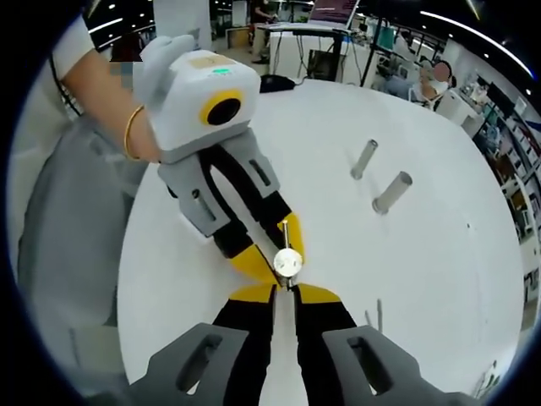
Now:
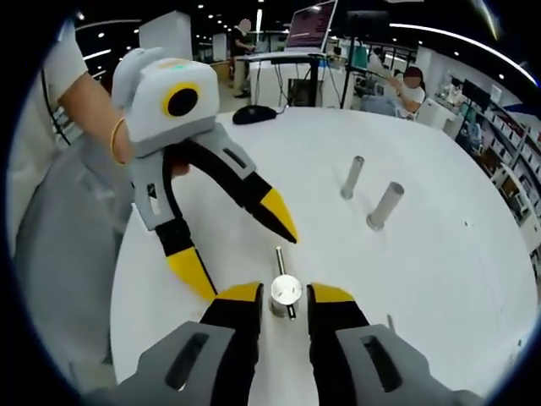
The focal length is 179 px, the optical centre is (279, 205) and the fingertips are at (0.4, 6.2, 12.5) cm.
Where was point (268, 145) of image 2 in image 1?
[284, 117]
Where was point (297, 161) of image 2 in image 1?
[312, 137]
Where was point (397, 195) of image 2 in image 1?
[405, 185]
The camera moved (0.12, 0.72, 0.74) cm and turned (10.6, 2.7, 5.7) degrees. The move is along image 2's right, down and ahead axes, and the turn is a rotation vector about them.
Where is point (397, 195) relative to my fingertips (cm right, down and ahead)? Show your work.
Match in image 1: (405, 185)
Lens distortion: too large to triangulate
Estimated depth ≈ 16.0 cm
Right of the camera ≈ 12.5 cm
Down from the camera ≈ -1.1 cm
From the fingertips = (right, down, depth) - fingertips = (12.5, -1.1, 16.0) - (0.4, 6.2, 12.5) = (12.1, -7.3, 3.5) cm
Is that point where the fingertips would close? no
